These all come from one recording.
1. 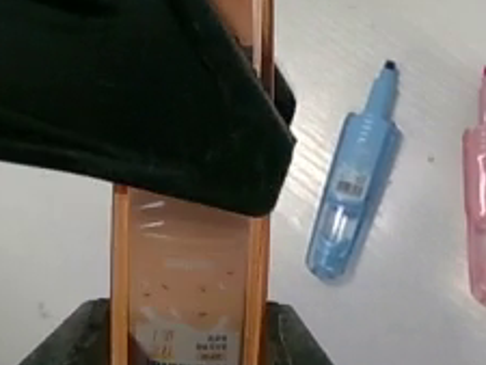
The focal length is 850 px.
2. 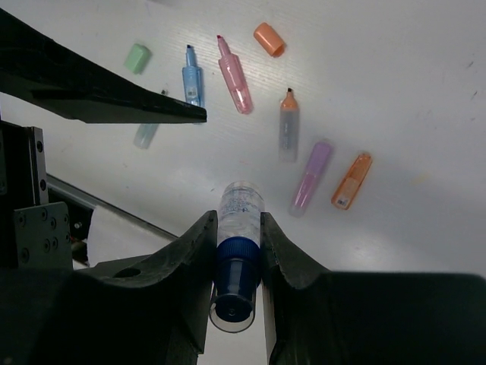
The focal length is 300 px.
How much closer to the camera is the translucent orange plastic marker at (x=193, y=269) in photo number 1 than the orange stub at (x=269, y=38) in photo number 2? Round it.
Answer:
26 cm
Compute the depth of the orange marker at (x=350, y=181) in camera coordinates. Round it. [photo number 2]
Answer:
around 42 cm
